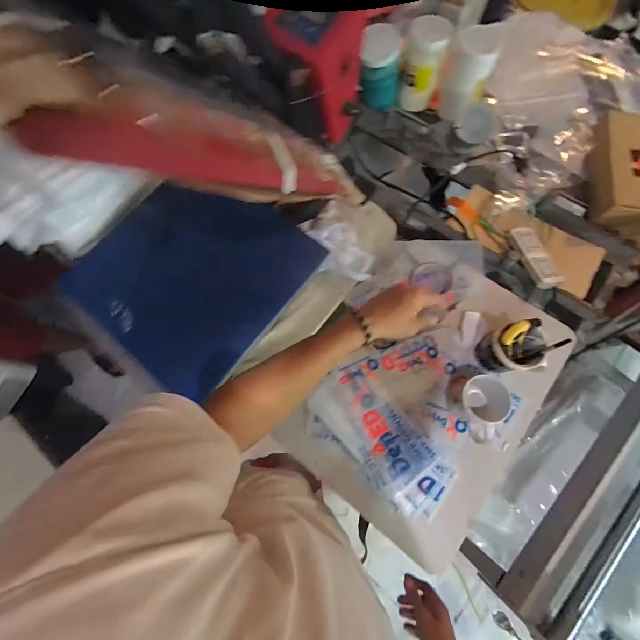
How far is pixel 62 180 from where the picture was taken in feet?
1.941

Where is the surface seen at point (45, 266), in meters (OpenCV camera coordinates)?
(-1.015, -0.198, 1.143)

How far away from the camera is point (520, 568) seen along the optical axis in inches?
23.54

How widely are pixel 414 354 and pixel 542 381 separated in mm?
241

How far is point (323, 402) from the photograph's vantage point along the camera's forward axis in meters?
0.617

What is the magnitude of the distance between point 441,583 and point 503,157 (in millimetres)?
1431

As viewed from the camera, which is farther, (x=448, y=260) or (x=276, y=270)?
(x=448, y=260)

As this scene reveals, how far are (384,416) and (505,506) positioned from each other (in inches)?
29.77

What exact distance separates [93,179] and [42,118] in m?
0.608

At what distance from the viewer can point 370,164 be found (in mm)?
1080

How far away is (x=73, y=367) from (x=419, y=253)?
58.42 inches

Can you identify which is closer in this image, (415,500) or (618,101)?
(415,500)

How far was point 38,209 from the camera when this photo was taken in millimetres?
582

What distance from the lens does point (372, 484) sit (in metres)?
0.573

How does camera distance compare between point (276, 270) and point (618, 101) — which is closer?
point (276, 270)

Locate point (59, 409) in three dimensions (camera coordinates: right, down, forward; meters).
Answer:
(-1.121, 0.384, 1.333)

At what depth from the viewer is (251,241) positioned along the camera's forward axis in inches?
23.32

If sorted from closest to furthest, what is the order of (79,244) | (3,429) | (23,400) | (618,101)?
(79,244) → (618,101) → (3,429) → (23,400)

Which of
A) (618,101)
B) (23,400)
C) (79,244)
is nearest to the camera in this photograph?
(79,244)

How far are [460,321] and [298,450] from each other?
0.420m

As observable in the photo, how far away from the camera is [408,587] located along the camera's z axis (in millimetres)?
558

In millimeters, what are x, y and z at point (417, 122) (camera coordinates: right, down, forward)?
(250, -504, 791)

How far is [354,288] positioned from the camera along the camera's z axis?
0.697m
